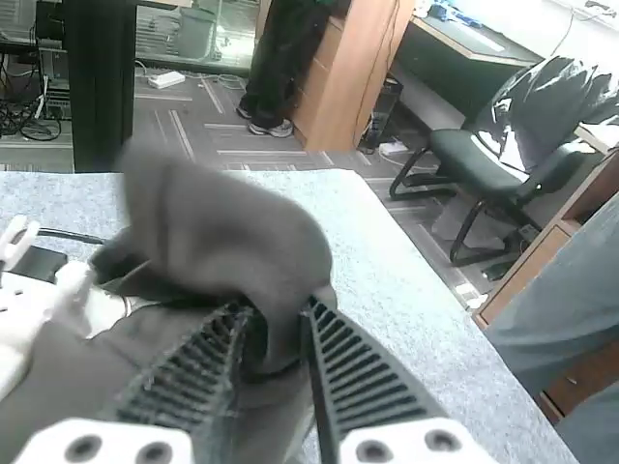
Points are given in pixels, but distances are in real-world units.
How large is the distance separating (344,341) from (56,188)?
54.3cm

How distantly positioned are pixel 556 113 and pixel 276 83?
1.166 m

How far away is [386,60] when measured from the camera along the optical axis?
192.8 cm

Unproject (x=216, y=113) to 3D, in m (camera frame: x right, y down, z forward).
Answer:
(-0.439, -0.568, 2.195)

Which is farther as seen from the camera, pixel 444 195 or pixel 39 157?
pixel 444 195

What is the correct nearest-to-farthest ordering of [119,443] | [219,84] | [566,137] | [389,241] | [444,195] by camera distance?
1. [119,443]
2. [389,241]
3. [566,137]
4. [444,195]
5. [219,84]

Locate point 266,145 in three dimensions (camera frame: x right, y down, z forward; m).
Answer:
(-0.182, -0.394, 2.112)

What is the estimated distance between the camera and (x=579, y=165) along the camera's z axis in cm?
139.2

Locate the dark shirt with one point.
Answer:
(222, 242)

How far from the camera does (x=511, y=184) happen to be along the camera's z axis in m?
1.535

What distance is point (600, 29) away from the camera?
1.677m

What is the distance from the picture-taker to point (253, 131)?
216.1cm

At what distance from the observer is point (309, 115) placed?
6.749 ft

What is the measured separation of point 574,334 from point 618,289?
0.379 ft

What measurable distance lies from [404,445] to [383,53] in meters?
2.024

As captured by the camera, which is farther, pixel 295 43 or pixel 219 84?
pixel 219 84

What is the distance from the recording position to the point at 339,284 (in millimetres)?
555

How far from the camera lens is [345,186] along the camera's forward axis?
0.723 meters
